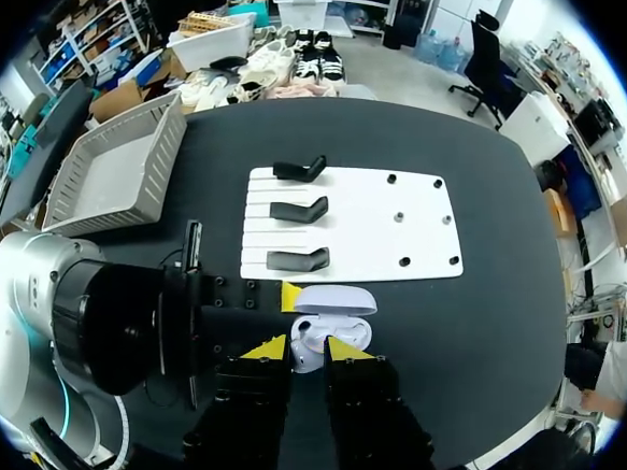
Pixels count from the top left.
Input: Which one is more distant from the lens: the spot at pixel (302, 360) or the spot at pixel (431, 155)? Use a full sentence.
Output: Ranking the spot at pixel (302, 360) and the spot at pixel (431, 155) by depth, the farther comes out as the spot at pixel (431, 155).
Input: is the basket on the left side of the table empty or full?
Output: Empty
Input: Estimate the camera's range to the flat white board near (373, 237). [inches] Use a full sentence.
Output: The distance from the camera to the flat white board near (373, 237) is 11.0 in.
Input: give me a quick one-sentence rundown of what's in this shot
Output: A robot gripper with yellow-tipped fingers is at a small white earbud case on a dark table, with a white board holding three black angled pieces, an empty basket to the left, and a cluttered room with shoes behind.
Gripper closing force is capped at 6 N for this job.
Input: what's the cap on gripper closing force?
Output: The gripper closing force is capped at 6 N.
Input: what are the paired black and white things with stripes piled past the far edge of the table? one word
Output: Shoes
